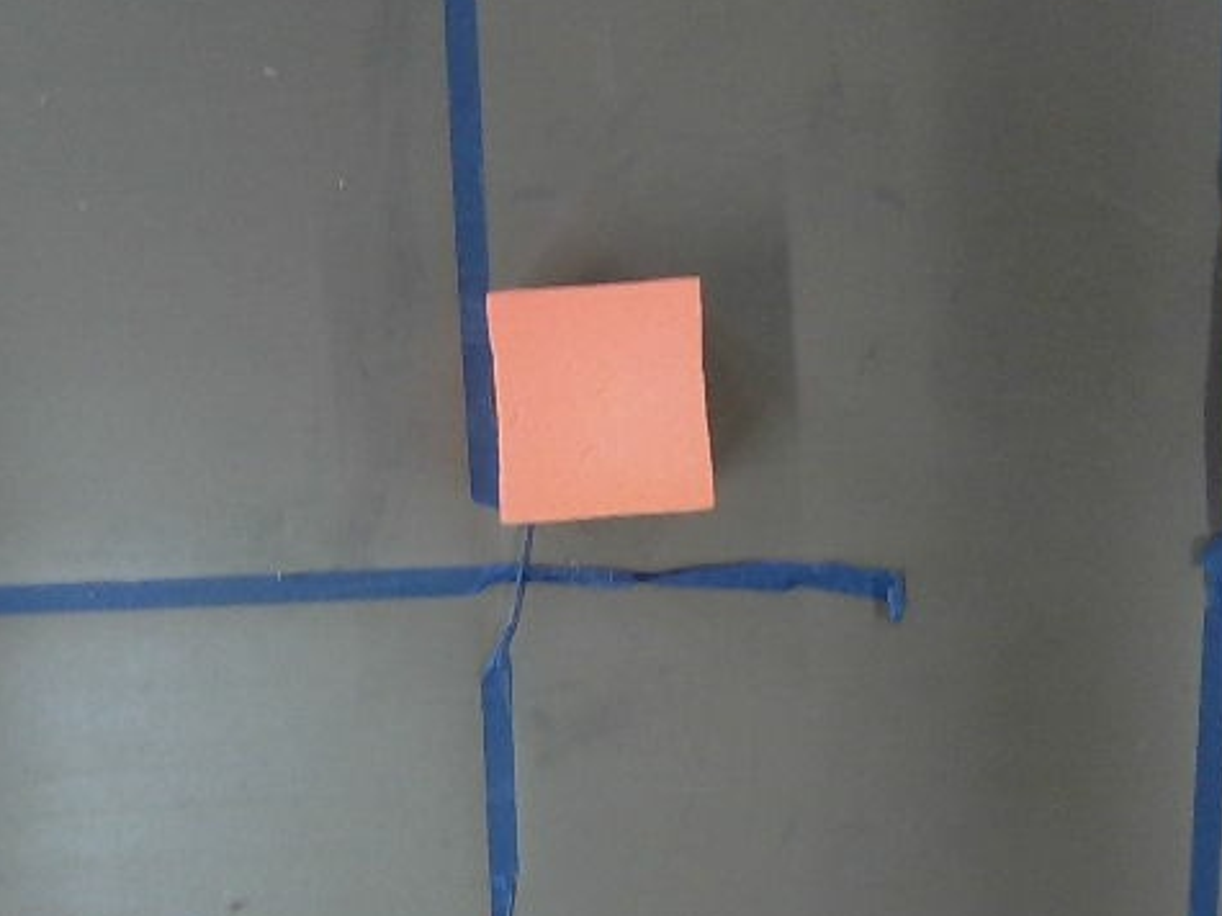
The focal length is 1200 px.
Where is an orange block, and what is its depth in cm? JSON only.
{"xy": [598, 364], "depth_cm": 32.2}
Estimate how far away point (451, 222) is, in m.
0.375
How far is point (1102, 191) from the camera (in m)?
0.370
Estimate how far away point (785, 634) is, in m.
0.395
